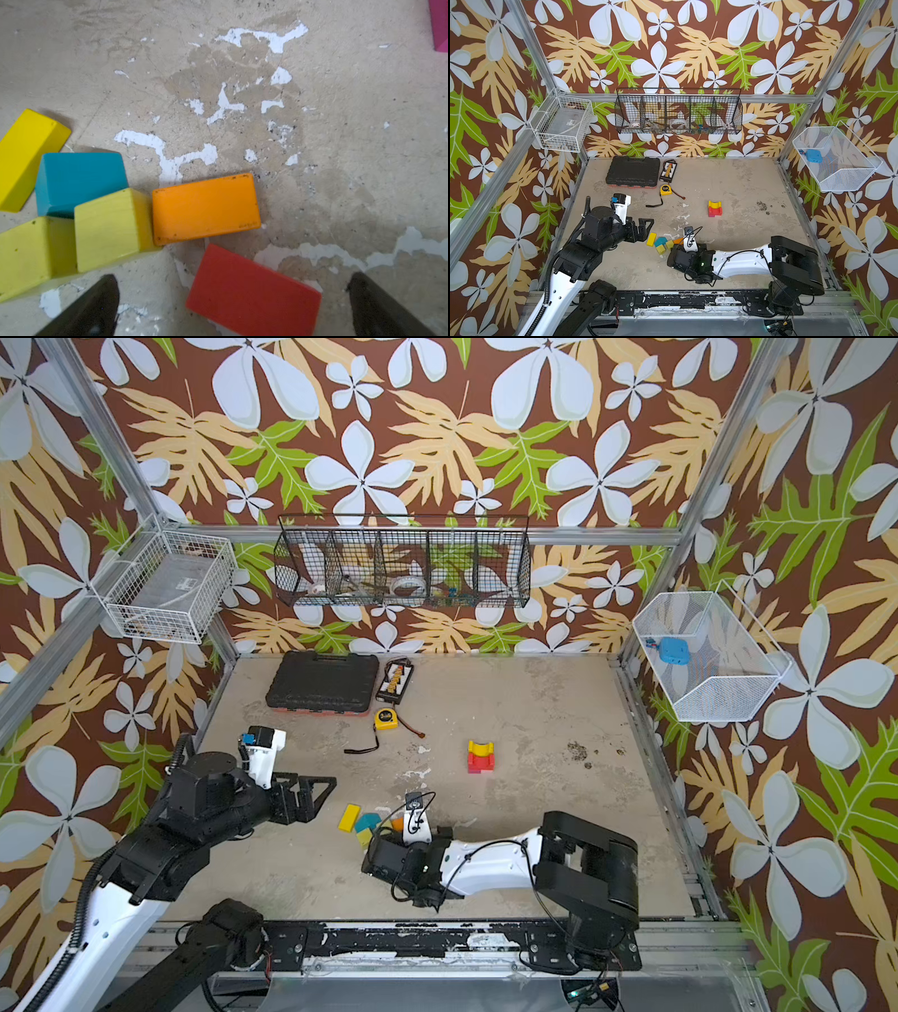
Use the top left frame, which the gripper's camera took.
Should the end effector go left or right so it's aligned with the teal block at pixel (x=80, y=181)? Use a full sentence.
Relative to the gripper, the teal block at pixel (x=80, y=181) is on the left.
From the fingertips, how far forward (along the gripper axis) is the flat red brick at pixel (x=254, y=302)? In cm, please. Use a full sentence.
The forward offset of the flat red brick at pixel (x=254, y=302) from the gripper's fingertips along the tool axis is 0.7 centimeters.
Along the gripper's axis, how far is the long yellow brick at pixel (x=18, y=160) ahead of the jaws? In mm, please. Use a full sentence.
Counting only the direction the gripper points, the long yellow brick at pixel (x=18, y=160) is ahead of the jaw tips by 65 millimeters.
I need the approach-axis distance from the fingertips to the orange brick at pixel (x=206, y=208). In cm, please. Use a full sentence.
The forward offset of the orange brick at pixel (x=206, y=208) from the gripper's fingertips along the tool axis is 3.8 centimeters.
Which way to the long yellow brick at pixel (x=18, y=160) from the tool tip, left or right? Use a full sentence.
In the photo, the long yellow brick at pixel (x=18, y=160) is found to the left of the gripper.
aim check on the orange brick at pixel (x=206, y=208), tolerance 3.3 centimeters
Yes
